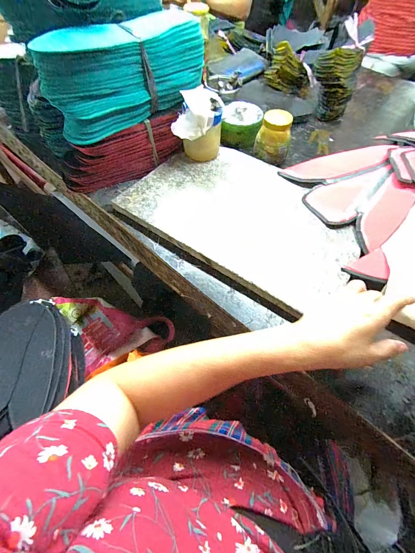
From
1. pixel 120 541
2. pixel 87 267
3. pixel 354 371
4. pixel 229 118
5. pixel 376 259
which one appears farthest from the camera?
pixel 87 267

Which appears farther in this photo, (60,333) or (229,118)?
(229,118)

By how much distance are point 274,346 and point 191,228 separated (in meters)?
0.245

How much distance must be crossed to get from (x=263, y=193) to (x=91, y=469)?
18.35 inches

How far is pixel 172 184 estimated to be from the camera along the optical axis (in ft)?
1.611

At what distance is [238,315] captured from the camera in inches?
14.66

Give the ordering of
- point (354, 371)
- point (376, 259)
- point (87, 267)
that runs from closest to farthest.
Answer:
point (354, 371) → point (376, 259) → point (87, 267)

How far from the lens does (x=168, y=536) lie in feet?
0.644

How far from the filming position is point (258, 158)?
0.546 metres

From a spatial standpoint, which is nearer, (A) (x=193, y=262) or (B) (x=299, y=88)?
(A) (x=193, y=262)

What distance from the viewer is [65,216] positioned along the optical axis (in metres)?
0.714

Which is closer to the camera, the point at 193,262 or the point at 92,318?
the point at 193,262

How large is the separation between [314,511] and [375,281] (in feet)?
0.999

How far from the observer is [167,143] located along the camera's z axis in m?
0.521

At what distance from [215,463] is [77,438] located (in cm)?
18.7

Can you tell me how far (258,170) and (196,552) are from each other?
54.6 cm

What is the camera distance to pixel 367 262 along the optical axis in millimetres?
393

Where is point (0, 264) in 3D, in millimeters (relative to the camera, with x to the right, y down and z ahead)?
(-449, -26, 559)

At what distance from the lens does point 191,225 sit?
1.448 feet

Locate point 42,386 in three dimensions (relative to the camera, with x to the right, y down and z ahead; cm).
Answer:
(-28.6, 19.0, 44.8)

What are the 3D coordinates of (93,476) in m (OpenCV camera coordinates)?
(-0.085, 0.149, 0.192)

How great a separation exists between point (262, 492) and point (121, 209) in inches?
17.83

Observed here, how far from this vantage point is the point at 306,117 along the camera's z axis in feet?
2.233
